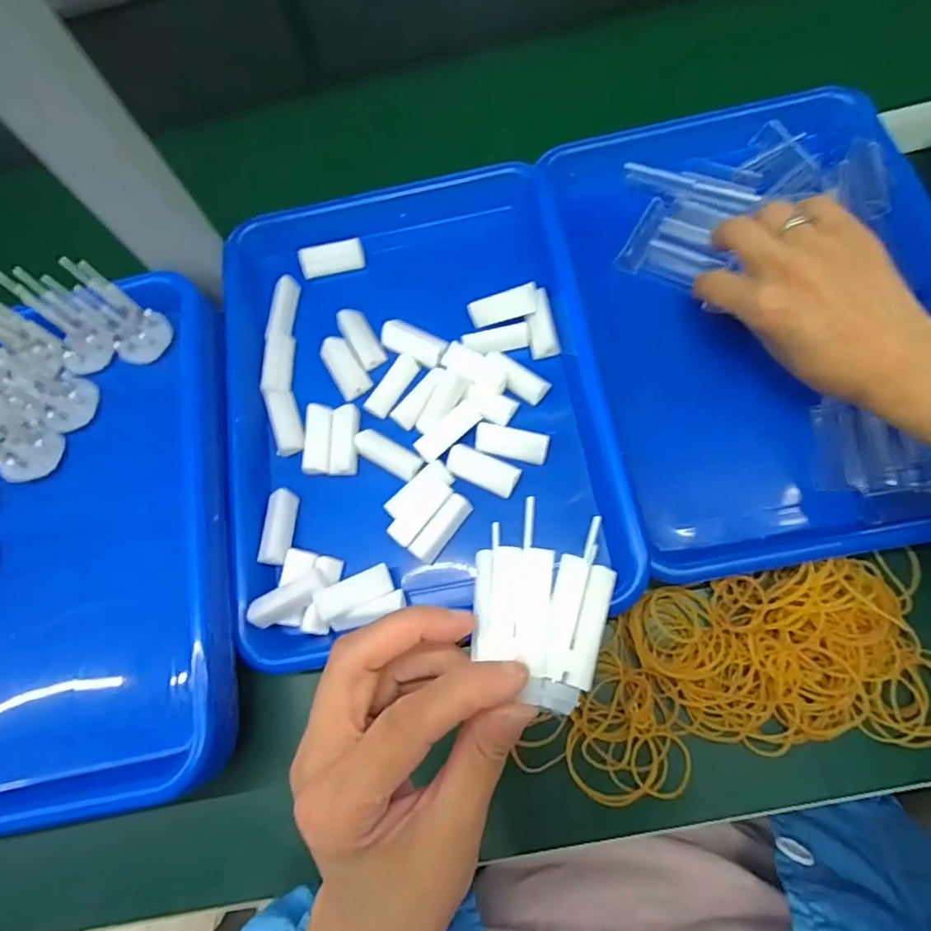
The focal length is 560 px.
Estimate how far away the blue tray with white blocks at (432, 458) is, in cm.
39.2
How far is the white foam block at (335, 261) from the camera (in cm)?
43.4
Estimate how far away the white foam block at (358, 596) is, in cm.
34.0
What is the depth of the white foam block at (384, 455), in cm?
38.1
